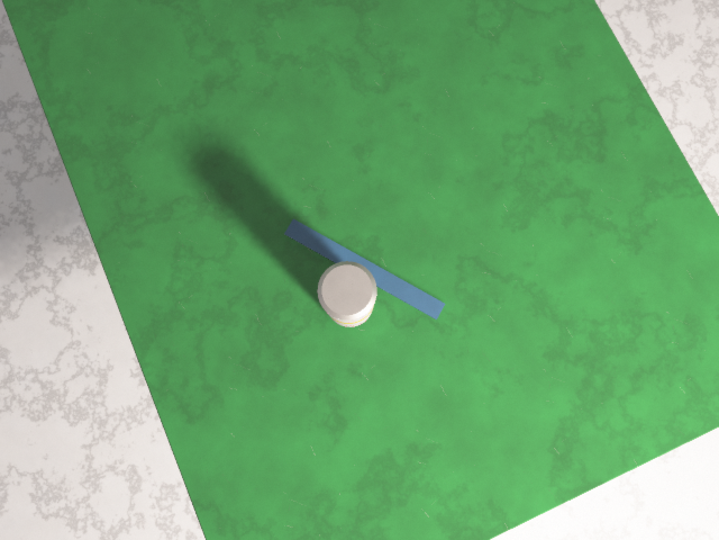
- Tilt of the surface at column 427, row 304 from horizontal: 0°
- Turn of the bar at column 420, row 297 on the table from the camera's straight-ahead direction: 60°
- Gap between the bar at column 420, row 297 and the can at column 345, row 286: 0.6 cm
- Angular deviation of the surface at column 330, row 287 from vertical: 90°
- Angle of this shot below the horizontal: 81°
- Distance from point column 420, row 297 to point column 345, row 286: 15.4 cm
